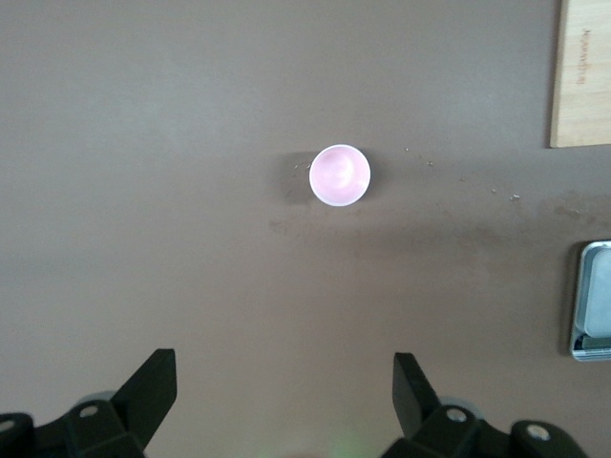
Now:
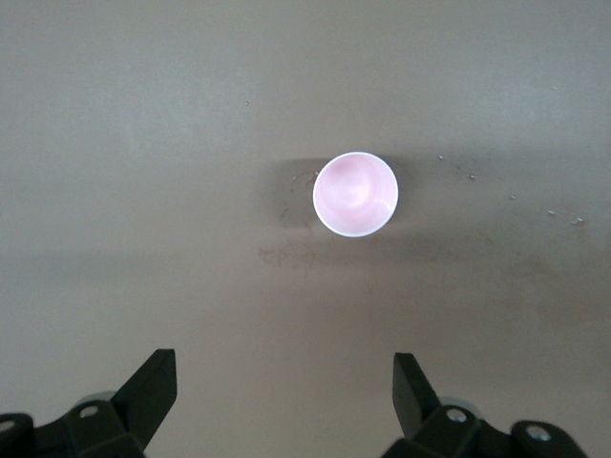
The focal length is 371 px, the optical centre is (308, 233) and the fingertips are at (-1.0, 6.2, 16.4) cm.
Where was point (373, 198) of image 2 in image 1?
[355, 179]
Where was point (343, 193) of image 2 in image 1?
[332, 176]
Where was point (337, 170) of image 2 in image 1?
[327, 158]
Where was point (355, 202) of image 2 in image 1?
[342, 183]
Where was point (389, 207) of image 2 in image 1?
[365, 185]
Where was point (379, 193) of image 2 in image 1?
[359, 175]
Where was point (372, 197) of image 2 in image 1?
[354, 178]
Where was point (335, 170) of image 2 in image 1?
[325, 158]
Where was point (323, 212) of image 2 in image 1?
[318, 190]
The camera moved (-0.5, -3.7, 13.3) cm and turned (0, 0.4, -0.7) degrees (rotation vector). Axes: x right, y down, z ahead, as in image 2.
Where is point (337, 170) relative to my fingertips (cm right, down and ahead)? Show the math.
In image 1: (327, 158)
Lens distortion: small, but there's too little parallax to triangulate reliably
Depth ≈ 37.7 cm
Right of the camera = (x - centre x) · depth / focal length = (337 - 308) · 37.7 / 371 = 2.9 cm
Down from the camera = (y - centre y) · depth / focal length = (170 - 233) · 37.7 / 371 = -6.4 cm
Offset = (right, down, depth) - fingertips = (2.9, -6.4, 37.7) - (-1.0, 6.2, 16.4) = (3.9, -12.6, 21.3) cm
Would the fingertips close on that exact spot? no
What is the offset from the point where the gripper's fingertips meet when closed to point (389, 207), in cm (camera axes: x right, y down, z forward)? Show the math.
In image 1: (365, 185)
Lens distortion: small
Corrected for the turn = (365, 185) rotated by (0, -0.4, 0.7) degrees = (363, 186)
Parallax in x = 363 - 389 = -26 px
Pixels from centre = 363 - 308 = 55 px
Depth = (focal length · move right - pixels from centre · move ahead) / parallax = (371 · (-0.5) - 55 · 13.3) / (-26) = (-185.5 - 731.5) / (-26) = -917 / (-26) = 35.3 cm
Right of the camera = (x - centre x) · depth / focal length = (389 - 308) · 35.3 / 371 = 7.7 cm
Down from the camera = (y - centre y) · depth / focal length = (207 - 233) · 35.3 / 371 = -2.5 cm
Offset = (right, down, depth) - fingertips = (7.7, -2.5, 35.3) - (-1.0, 6.2, 16.4) = (8.7, -8.7, 18.9) cm
Would the fingertips close on that exact spot? no
